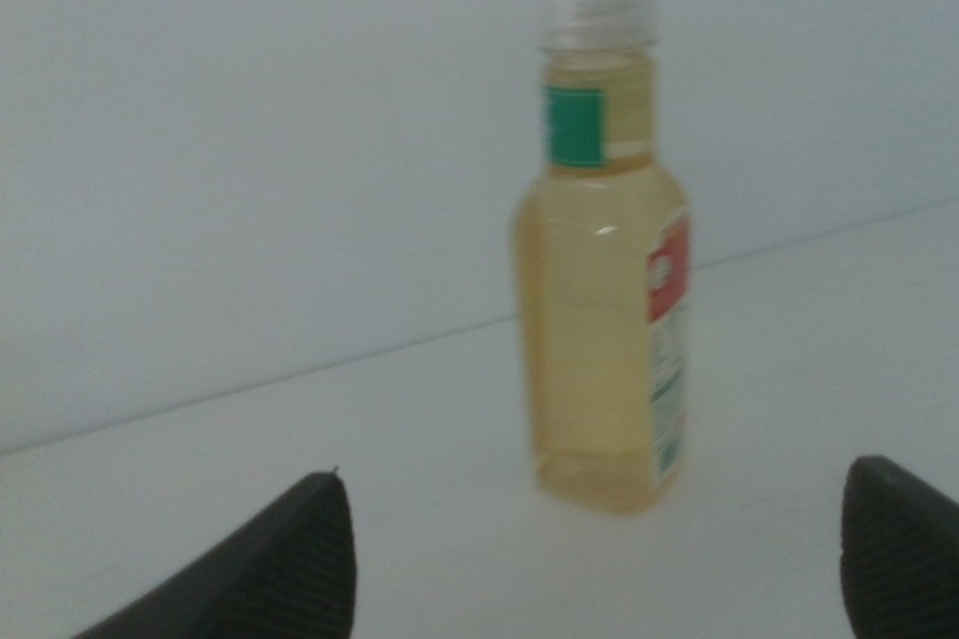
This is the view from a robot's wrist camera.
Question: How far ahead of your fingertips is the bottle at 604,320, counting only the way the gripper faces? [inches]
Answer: 6.6 in

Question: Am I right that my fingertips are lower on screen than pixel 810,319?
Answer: yes

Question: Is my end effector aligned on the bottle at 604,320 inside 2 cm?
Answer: no

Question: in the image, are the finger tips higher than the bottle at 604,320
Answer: no

